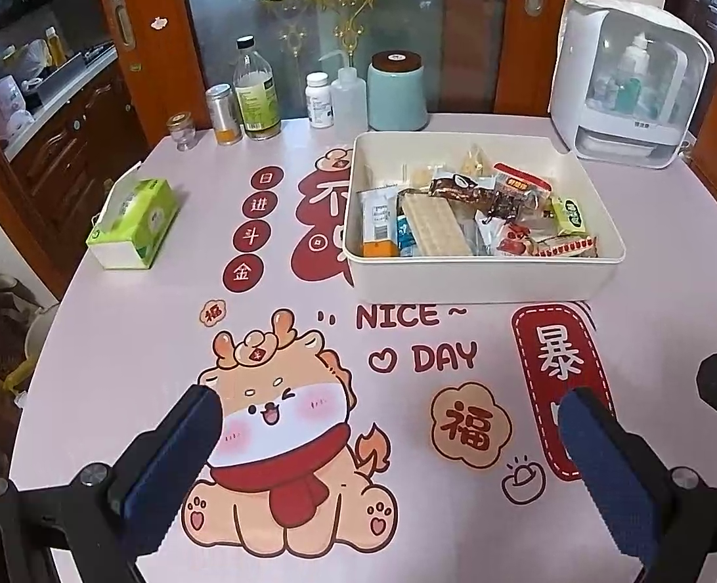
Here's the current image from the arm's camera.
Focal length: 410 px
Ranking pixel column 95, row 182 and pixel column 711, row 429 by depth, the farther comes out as pixel column 95, row 182.
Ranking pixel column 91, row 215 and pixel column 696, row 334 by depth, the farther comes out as pixel column 91, row 215.
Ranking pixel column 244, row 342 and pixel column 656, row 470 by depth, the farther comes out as pixel column 244, row 342.
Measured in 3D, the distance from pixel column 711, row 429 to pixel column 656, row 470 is 44.3 centimetres.
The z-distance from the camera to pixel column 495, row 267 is 39.3 centimetres.
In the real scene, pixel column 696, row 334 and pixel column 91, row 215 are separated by 189.7 centimetres, point to point.
